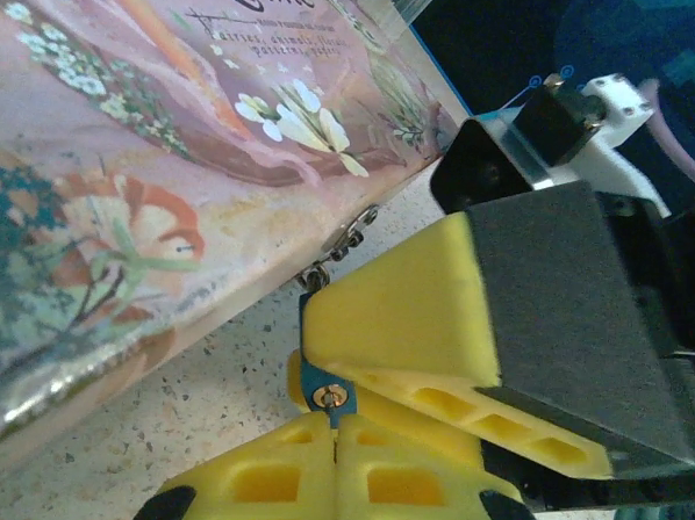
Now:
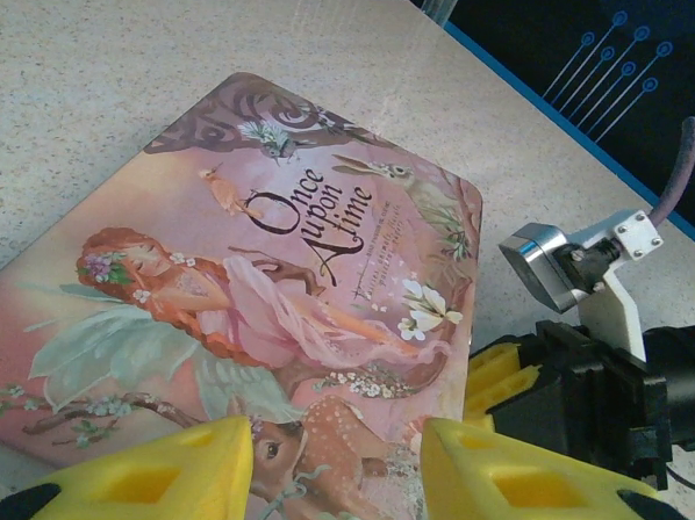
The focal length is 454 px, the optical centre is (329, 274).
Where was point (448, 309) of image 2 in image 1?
moved
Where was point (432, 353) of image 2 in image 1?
moved
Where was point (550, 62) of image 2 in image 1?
[496, 94]
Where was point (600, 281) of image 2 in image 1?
moved
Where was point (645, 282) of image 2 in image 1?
hidden
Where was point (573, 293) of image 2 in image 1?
moved
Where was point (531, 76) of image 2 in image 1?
[476, 102]
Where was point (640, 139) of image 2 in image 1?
hidden
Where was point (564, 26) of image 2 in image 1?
[517, 64]
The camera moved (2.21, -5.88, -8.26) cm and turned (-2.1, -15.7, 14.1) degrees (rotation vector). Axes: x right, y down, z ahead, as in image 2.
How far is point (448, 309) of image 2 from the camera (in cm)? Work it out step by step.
Match in image 1: it moved, so can't triangulate
Estimated depth ≈ 21.9 cm
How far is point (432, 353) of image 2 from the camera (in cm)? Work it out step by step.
Match in image 1: it moved, so can't triangulate
Estimated depth ≈ 20.0 cm
